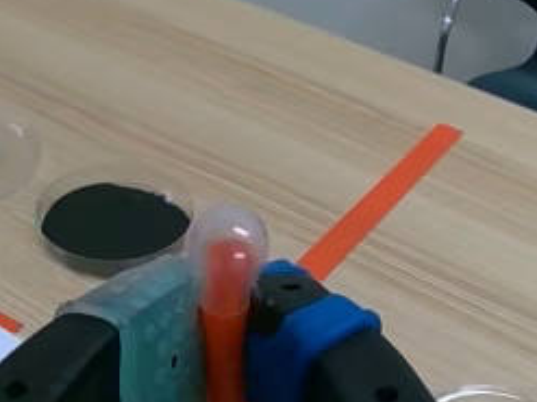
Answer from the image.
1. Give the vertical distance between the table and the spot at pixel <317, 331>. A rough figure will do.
Around 10 inches.
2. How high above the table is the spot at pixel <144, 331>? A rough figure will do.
Around 10 inches.
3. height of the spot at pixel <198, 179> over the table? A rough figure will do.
Around 0 inches.
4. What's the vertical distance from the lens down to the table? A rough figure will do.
Around 13 inches.
